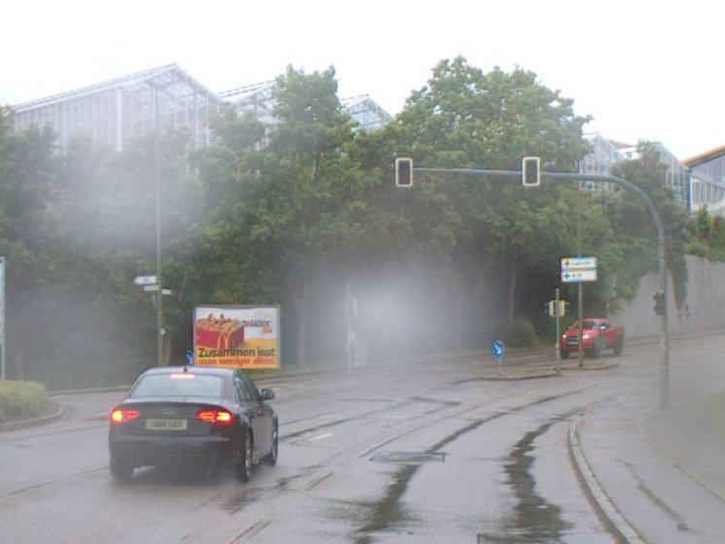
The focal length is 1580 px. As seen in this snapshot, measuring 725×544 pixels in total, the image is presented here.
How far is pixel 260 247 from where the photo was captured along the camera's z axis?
69.3 m

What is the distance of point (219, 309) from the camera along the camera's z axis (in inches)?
2714

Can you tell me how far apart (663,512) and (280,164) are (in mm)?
53606

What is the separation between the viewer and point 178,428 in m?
19.0

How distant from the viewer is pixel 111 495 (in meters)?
18.4

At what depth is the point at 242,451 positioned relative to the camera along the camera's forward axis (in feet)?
62.6

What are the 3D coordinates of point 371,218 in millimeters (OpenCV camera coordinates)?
(417, -2323, 72606)

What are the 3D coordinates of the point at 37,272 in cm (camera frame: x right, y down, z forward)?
(-1365, 6, 6669)

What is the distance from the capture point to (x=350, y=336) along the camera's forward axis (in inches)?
2721

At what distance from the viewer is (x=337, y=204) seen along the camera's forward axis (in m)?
71.2

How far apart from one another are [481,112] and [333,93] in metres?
11.9

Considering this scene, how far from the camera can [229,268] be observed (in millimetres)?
69600

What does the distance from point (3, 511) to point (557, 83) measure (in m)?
53.9

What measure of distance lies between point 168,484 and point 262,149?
52.1 m

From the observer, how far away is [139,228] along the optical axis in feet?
219

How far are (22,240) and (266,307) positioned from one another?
10.8 m

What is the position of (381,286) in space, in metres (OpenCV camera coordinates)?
(0.92, 0.67, 75.65)
